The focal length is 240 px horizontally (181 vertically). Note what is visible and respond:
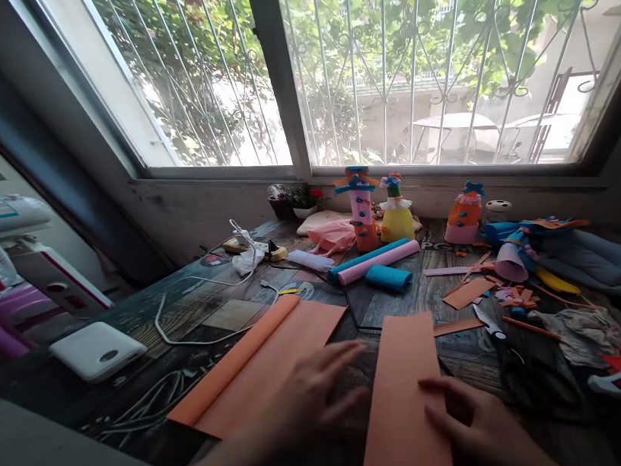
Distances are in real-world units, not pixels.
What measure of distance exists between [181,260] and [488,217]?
1828mm

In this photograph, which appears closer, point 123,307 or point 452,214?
point 452,214

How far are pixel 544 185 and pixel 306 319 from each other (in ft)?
2.64

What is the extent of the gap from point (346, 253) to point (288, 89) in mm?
689

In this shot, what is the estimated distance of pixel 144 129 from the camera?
143.1 centimetres

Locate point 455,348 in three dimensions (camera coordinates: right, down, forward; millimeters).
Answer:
(222, 239, 330)

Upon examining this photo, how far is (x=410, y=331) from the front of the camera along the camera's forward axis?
0.33 metres

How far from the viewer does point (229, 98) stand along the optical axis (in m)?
2.58

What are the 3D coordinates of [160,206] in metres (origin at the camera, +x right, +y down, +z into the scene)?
(-0.788, -0.195, 1.546)

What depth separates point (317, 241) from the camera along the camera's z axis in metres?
0.71

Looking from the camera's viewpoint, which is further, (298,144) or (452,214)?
(298,144)

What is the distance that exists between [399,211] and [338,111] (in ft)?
11.97

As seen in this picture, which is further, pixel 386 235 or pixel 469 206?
pixel 386 235

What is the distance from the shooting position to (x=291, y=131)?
84.5 centimetres

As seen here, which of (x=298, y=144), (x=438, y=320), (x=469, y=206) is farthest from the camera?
(x=298, y=144)

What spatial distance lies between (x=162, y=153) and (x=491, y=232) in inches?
67.69

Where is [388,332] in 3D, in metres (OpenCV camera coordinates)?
(0.120, 0.203, 0.351)

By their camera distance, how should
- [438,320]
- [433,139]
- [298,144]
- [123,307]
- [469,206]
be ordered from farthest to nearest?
[433,139], [298,144], [123,307], [469,206], [438,320]

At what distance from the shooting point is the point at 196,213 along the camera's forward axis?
1473mm

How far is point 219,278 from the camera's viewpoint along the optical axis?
0.66m

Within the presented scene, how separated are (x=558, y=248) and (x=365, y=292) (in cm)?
48.8

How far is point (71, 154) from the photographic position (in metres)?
1.46

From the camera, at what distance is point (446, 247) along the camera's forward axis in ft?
1.95
